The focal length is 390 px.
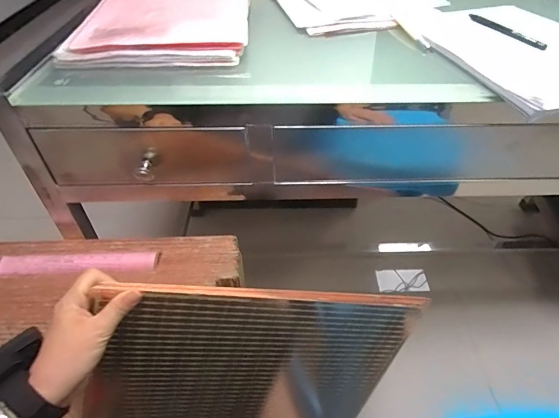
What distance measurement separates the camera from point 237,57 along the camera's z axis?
492mm

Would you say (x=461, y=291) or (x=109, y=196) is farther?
(x=461, y=291)

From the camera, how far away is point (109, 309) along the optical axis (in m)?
0.405

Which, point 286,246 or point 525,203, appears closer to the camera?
point 286,246

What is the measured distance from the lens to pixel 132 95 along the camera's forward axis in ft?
1.450

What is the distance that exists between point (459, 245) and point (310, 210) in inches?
19.96

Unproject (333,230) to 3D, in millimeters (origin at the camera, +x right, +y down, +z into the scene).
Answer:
(181, 69, 1261)

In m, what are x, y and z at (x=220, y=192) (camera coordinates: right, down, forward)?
(-0.080, -0.024, 0.538)

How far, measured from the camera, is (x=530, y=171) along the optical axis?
0.497 m

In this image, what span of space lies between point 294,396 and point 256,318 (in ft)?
1.621

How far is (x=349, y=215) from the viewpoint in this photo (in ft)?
4.362

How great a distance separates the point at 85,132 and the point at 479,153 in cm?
48.8

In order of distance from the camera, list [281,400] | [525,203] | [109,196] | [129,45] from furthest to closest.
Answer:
[525,203] → [281,400] → [109,196] → [129,45]

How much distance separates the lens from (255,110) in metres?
0.441

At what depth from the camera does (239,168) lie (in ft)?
1.716

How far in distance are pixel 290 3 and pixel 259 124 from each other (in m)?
0.433

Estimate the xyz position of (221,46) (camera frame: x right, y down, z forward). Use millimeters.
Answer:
(-73, -207, 489)

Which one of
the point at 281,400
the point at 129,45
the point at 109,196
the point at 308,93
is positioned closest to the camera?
the point at 308,93

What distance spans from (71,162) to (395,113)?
1.319ft

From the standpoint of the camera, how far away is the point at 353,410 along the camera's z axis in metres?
0.676

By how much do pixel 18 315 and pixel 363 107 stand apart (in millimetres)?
501

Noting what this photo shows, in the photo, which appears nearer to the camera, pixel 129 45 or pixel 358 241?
pixel 129 45

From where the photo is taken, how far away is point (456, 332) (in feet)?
3.331
